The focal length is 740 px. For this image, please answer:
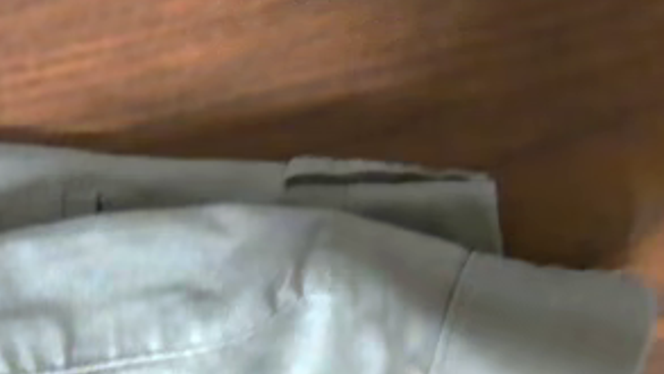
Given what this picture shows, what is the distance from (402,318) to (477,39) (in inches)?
3.32

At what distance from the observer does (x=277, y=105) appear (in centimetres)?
21.4

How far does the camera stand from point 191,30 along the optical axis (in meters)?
0.222

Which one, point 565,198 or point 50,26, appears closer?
point 565,198

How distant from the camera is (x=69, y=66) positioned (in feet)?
0.755

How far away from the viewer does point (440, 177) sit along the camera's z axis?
7.92 inches

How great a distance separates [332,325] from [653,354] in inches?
3.41

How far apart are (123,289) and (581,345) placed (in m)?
0.107

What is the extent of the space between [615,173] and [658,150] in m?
0.012

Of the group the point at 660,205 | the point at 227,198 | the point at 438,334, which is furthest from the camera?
the point at 227,198

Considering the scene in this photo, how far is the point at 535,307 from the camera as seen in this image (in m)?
0.159

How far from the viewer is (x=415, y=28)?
0.208 m

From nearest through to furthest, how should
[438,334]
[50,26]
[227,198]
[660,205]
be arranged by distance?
1. [438,334]
2. [660,205]
3. [227,198]
4. [50,26]

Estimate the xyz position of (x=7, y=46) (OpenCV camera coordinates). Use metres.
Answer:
(-0.103, -0.044, 0.235)

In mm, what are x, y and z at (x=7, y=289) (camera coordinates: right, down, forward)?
(-84, 26, 187)

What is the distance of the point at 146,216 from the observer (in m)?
0.184

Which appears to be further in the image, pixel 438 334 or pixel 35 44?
pixel 35 44

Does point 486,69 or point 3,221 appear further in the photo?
point 3,221

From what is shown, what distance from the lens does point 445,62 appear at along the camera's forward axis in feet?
0.673

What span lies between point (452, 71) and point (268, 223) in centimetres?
6.9

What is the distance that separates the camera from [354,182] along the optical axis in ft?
0.672

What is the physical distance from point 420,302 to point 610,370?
0.139 ft

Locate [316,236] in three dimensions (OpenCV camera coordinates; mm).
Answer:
(-4, 12, 170)
